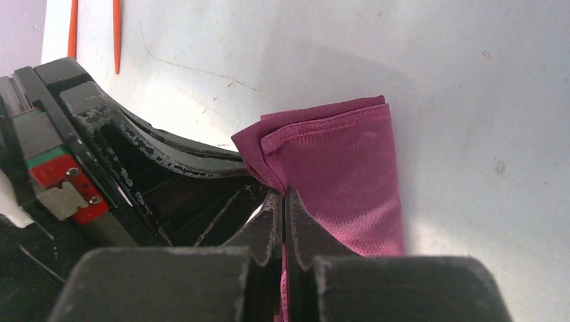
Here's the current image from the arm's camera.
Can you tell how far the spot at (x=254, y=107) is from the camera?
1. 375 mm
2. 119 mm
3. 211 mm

3

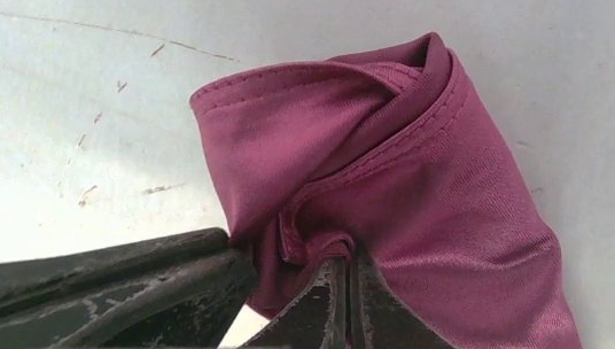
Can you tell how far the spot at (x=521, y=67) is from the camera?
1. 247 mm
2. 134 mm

2

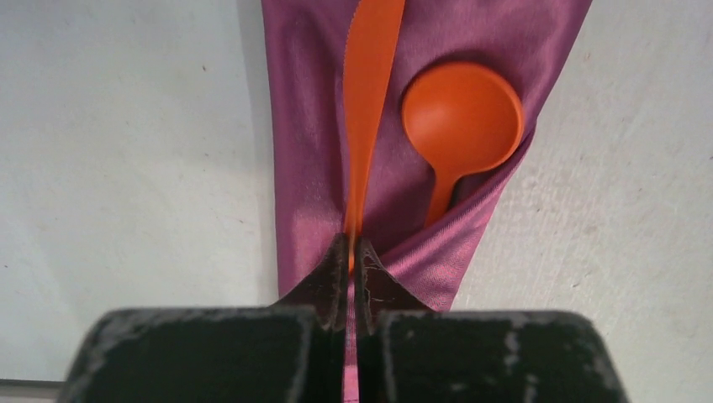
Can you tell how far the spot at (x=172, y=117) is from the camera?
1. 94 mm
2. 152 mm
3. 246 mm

2

